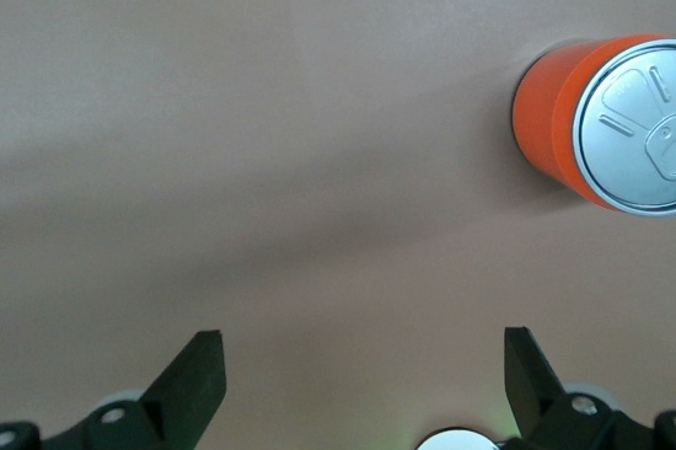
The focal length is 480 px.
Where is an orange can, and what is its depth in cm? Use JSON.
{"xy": [637, 119], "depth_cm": 44.0}
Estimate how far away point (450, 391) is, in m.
0.716
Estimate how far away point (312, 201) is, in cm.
66.1
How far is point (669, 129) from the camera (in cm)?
44.2
